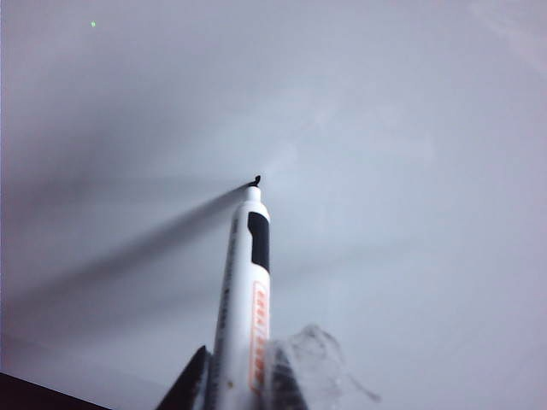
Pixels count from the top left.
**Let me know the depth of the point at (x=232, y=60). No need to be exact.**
It's 6 in away.

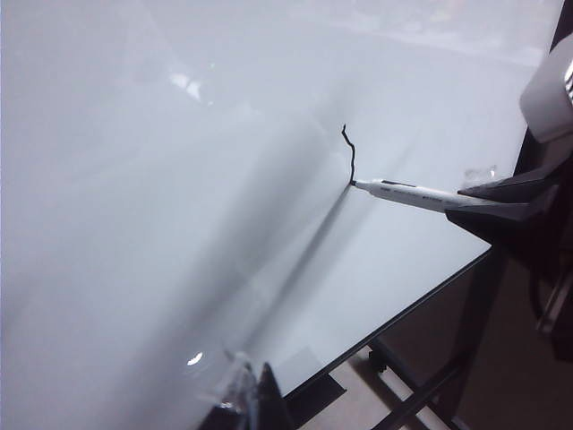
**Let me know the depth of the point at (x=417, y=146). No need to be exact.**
It's 15 in away.

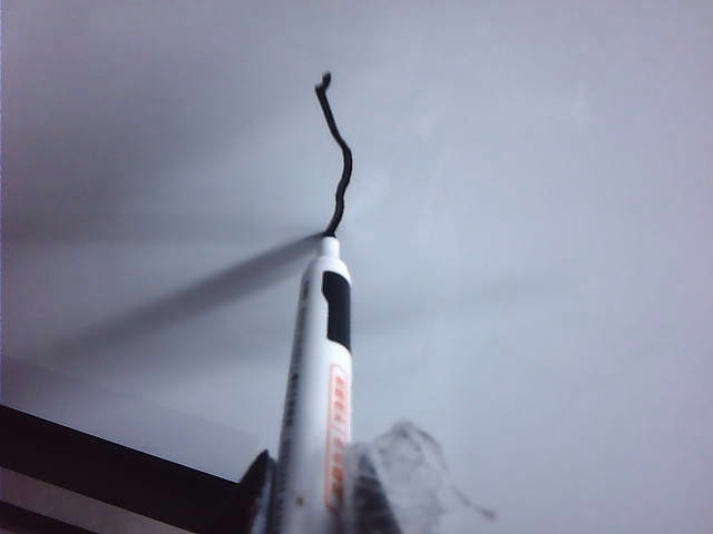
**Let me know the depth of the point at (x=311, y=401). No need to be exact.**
It's 4 in away.

